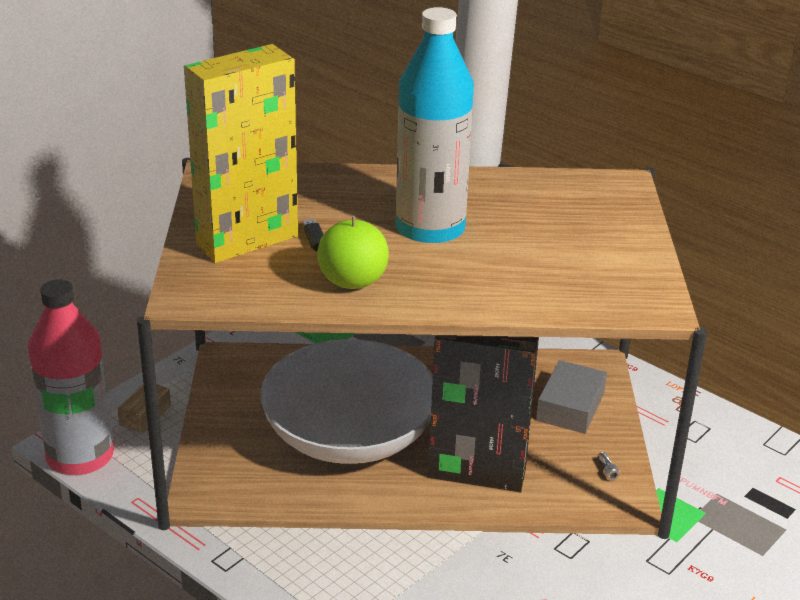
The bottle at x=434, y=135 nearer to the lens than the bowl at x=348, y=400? yes
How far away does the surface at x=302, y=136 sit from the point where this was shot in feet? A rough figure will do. 13 feet
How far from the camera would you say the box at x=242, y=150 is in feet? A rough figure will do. 4 feet
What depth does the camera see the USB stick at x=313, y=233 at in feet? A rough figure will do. 4 feet
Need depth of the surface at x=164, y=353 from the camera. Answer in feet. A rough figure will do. 7 feet
